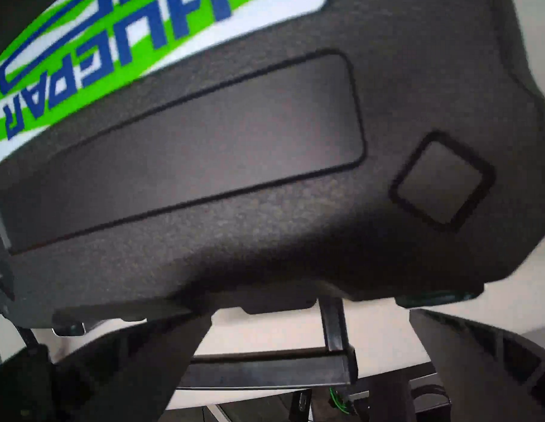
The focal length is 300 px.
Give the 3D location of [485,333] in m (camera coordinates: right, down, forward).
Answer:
(0.057, 0.033, 0.067)

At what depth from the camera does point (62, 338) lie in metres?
0.309

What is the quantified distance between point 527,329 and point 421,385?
0.809 metres

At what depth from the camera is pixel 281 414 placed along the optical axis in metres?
1.410

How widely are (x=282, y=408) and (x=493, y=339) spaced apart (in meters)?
1.663

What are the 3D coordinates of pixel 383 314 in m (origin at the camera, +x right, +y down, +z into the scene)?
(0.077, 0.073, 0.193)

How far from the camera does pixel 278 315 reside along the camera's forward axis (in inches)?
8.59

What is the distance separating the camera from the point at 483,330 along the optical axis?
0.068m

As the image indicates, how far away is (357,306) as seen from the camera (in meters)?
0.198

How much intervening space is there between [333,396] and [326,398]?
1.424 feet

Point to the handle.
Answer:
(263, 372)

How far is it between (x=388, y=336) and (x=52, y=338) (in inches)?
14.54

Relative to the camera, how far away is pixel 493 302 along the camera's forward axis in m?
0.169

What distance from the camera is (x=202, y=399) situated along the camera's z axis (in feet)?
0.877

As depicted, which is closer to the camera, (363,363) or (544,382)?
(544,382)

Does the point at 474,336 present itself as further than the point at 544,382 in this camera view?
Yes

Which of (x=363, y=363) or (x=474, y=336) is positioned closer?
(x=474, y=336)

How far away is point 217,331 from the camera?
0.783ft
